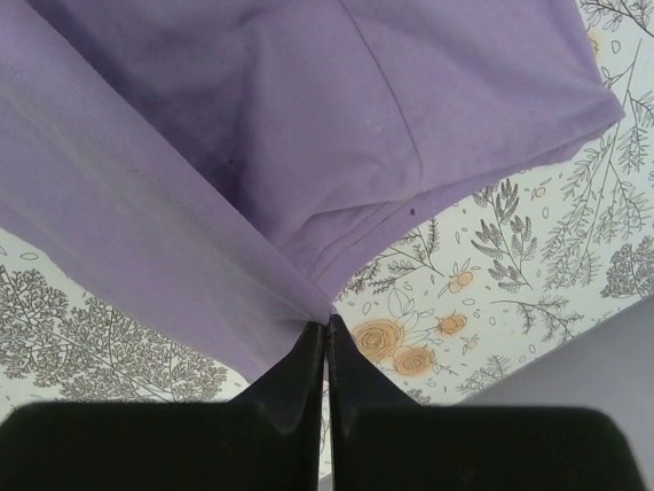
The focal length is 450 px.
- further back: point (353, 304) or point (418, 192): Point (353, 304)
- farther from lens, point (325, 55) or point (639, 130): Point (639, 130)
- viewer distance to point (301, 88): 19.5 centimeters
